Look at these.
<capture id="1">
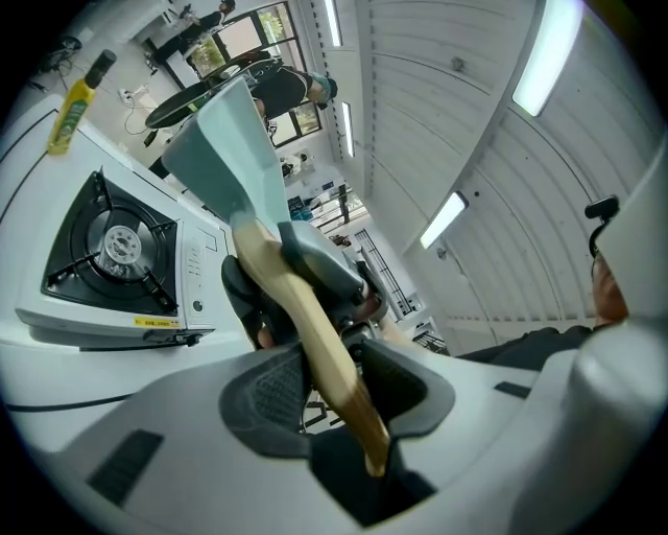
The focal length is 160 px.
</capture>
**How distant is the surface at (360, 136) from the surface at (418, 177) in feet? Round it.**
Around 5 feet

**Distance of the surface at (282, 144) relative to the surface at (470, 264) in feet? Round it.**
Around 16 feet

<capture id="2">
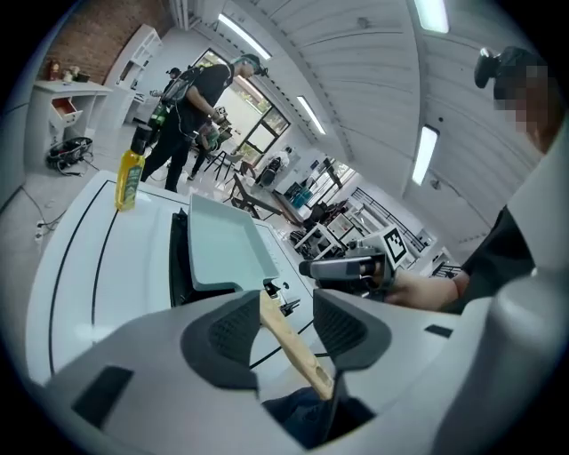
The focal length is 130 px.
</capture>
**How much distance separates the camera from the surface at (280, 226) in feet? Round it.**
Around 11 feet

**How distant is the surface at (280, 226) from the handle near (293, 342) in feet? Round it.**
Around 10 feet

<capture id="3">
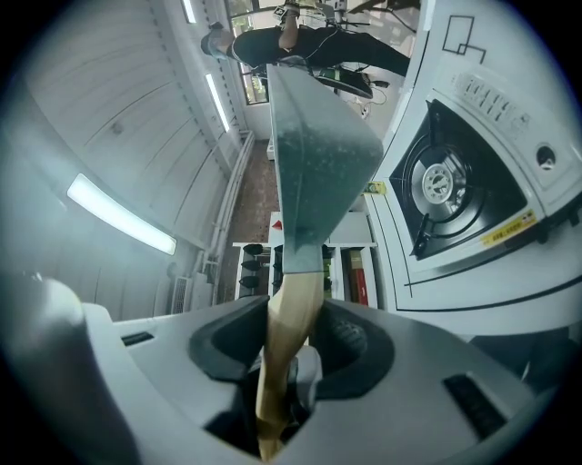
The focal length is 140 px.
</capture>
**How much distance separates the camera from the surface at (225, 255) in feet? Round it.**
Around 8 feet

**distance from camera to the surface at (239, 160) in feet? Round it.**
Around 10 feet

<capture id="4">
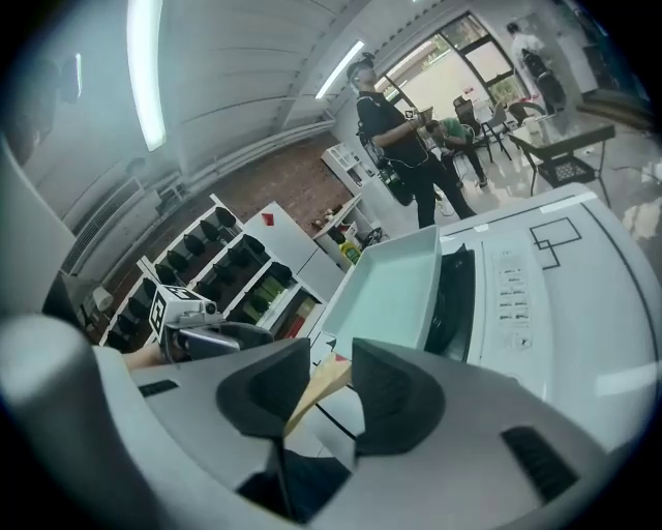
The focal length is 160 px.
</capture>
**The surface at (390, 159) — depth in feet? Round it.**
Around 3 feet

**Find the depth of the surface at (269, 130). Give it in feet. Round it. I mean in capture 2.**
Around 13 feet

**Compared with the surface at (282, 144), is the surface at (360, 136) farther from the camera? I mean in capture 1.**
No

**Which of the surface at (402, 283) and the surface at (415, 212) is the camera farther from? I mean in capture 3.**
The surface at (402, 283)

